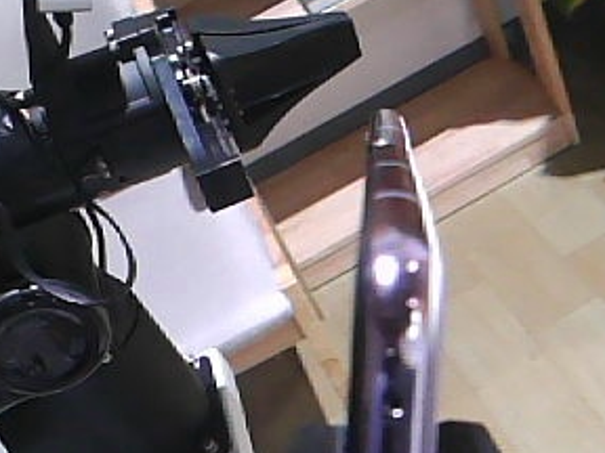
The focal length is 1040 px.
The camera depth at the phone located at <393, 300> is 0.11 m.
The camera depth at the shelf located at <452, 131> is 2.00 m.
The camera depth at the point at <204, 5> is 1.80 m.
The camera depth at the point at <1, 84> is 1.45 m.
The camera depth at the point at <364, 332> is 0.11 m.
